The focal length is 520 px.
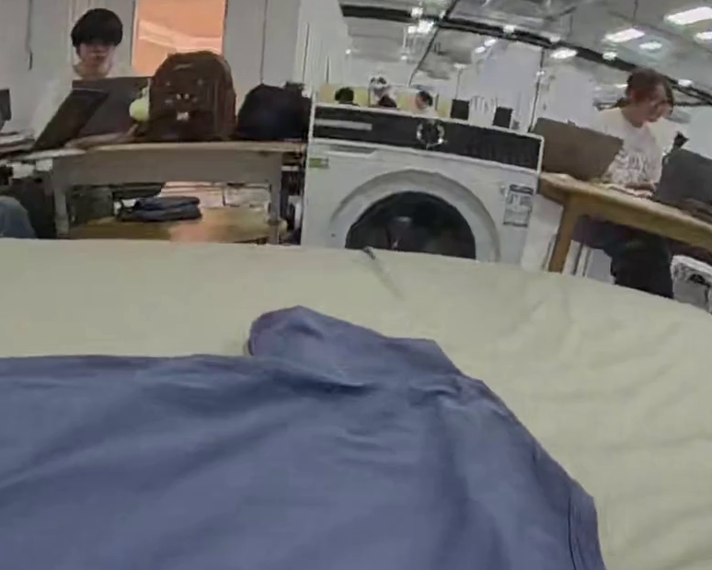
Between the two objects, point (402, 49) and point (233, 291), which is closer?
point (233, 291)

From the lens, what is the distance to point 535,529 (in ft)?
0.894

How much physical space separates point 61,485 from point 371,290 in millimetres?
493

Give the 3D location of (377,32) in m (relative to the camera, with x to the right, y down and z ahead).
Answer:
(0.301, -3.673, 7.163)

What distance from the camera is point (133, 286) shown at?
66.8 centimetres

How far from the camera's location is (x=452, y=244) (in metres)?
1.397

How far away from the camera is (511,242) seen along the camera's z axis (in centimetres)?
136.0

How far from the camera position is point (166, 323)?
543mm

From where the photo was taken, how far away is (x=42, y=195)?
1.614m

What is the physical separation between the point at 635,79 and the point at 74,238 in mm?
2222

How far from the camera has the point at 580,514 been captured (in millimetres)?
287

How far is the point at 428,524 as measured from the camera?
27.8 centimetres

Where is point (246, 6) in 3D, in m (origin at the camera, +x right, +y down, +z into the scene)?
(-1.180, -3.242, 5.518)

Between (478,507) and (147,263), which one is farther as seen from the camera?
(147,263)

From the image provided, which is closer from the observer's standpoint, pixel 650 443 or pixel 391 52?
pixel 650 443

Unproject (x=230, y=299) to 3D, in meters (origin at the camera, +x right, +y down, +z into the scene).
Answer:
(-0.152, 0.014, 0.630)

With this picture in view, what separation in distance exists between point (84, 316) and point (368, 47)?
7.549 metres

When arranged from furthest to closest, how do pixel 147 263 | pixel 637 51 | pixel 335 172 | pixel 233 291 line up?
pixel 637 51 → pixel 335 172 → pixel 147 263 → pixel 233 291

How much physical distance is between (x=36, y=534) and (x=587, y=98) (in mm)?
8440

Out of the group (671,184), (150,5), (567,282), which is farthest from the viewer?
(150,5)

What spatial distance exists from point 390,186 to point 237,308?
80.1 cm

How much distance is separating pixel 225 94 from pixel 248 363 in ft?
3.832

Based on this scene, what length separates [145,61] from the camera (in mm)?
5696
